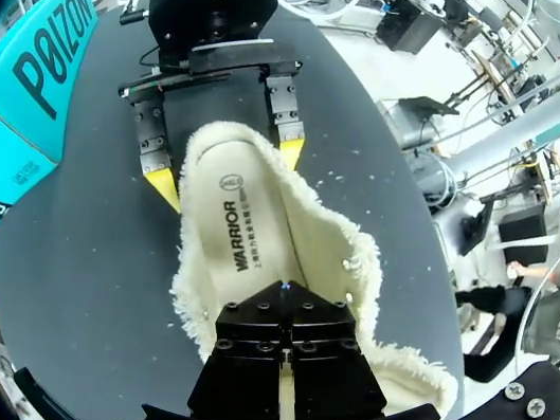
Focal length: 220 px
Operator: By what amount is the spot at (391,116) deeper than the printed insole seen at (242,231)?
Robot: About 0.668 m further away.
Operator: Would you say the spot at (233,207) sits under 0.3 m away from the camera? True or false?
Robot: true
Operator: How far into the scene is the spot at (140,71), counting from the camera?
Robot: 0.195 m from the camera.
